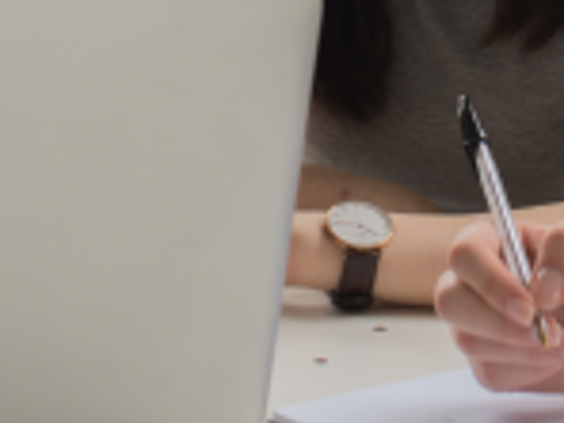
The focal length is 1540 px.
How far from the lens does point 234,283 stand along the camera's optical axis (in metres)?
0.66

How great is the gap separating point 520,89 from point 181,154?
0.94m

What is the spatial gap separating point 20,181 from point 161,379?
12 cm

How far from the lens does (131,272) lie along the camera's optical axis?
0.64 m

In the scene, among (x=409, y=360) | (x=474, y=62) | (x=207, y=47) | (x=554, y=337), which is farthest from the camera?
(x=474, y=62)

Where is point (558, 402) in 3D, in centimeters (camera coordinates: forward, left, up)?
(85, -15, -11)

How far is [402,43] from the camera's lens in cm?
158

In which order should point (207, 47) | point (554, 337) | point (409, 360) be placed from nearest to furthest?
point (207, 47) < point (554, 337) < point (409, 360)

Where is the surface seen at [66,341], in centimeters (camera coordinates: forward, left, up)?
(65, 9, -5)

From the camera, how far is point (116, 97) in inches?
23.8

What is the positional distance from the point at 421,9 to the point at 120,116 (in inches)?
38.8

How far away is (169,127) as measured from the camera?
24.2 inches

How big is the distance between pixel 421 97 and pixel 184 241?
95cm

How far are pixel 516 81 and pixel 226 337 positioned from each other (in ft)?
2.96

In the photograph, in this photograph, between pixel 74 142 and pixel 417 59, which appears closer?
pixel 74 142

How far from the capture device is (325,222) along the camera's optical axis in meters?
1.08

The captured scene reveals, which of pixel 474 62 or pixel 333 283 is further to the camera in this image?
pixel 474 62

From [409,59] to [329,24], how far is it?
0.30 feet

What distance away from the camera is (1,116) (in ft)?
1.96

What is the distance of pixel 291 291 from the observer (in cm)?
112

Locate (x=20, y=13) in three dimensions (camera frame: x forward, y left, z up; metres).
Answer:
(0.58, 0.10, 0.07)

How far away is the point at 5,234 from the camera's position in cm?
62

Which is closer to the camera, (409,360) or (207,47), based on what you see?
(207,47)
